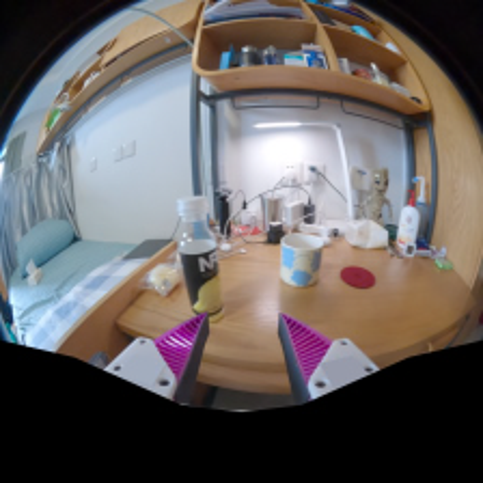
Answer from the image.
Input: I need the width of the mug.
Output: Probably around 3.1 inches.
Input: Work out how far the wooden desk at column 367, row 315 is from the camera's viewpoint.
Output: It's about 10.5 inches away.
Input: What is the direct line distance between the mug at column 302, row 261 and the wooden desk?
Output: About 6.7 inches.
